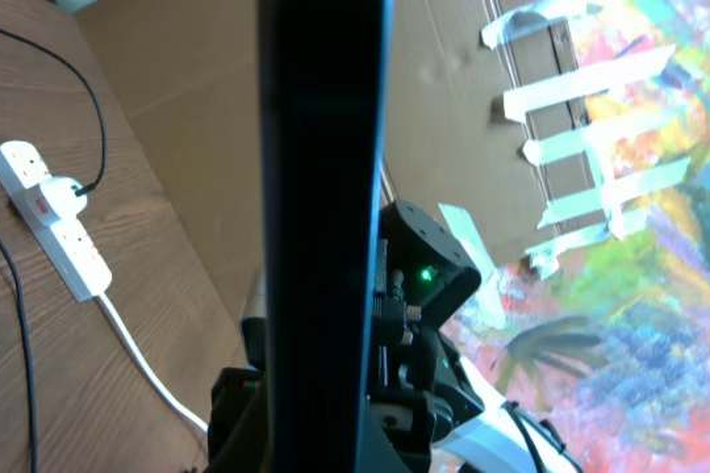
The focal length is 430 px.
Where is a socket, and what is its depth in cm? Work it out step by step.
Pixel: (16, 162)
Opposite edges: (3, 143), (100, 293)
Size in the image = √((100 − 3)² + (293 − 143)²) = 179 px
True size ≈ 20.7 cm
Depth = focal length × true size / size in the image = 430 × 20.7 / 179 = 49.7 cm
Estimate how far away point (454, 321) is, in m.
1.001
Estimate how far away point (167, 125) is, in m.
0.871
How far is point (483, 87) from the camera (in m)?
0.849
